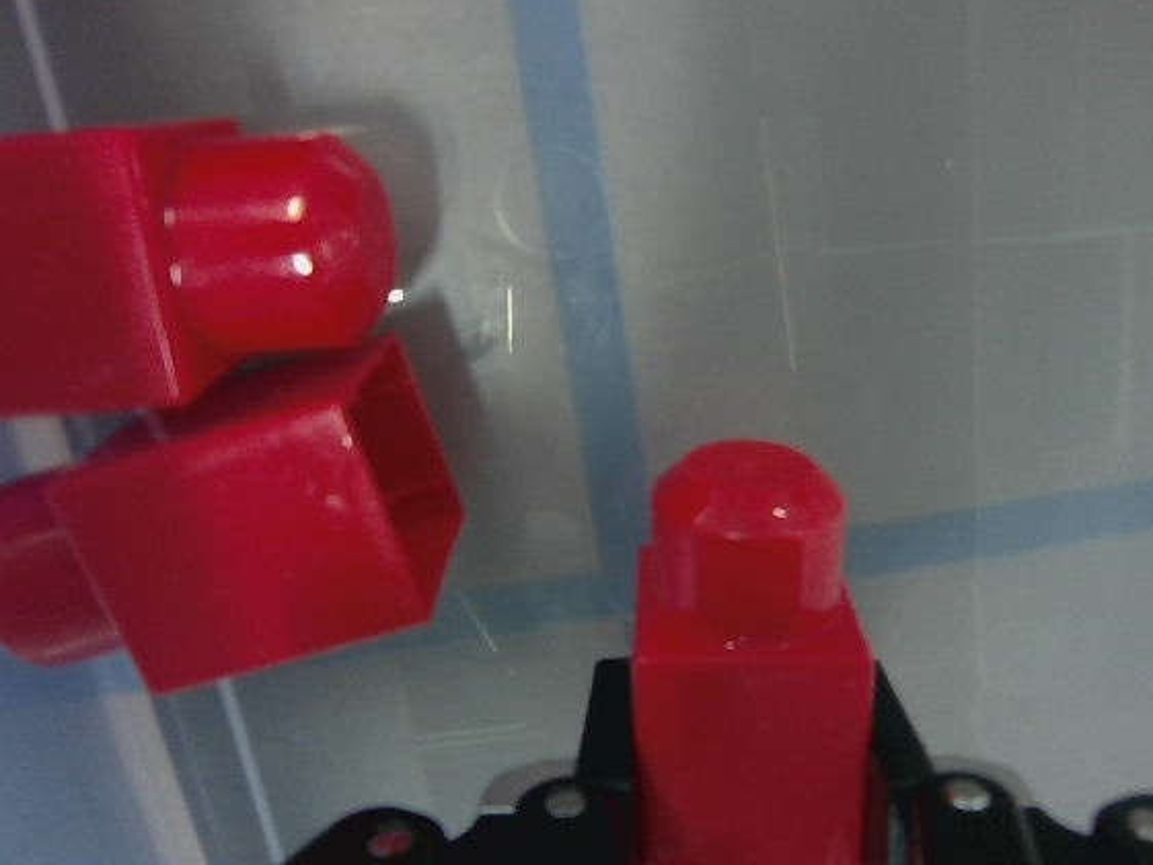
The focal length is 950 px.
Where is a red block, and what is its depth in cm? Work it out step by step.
Position in the image: (171, 253)
Opposite edges: (184, 123), (201, 392)
Size in the image = sqrt((201 - 184)^2 + (392 - 123)^2) = 270 px
Physical size ≈ 3.2 cm
Distance = focal length * physical size / size in the image = 950 * 3.2 / 270 = 11.3 cm
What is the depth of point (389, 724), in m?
0.17
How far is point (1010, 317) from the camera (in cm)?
15.4
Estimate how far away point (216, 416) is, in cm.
11.6
